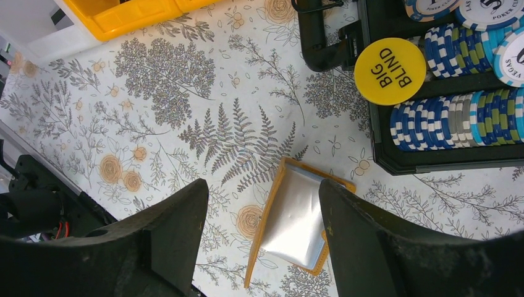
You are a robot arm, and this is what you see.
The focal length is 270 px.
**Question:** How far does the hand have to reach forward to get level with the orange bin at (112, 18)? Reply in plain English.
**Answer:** Around 0.227 metres to go.

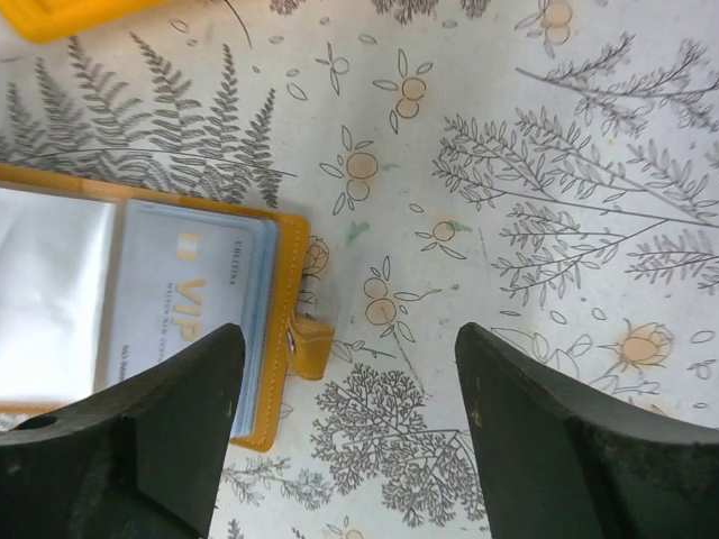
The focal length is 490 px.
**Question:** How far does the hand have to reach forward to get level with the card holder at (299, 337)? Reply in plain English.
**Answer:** Around 0.024 metres to go.

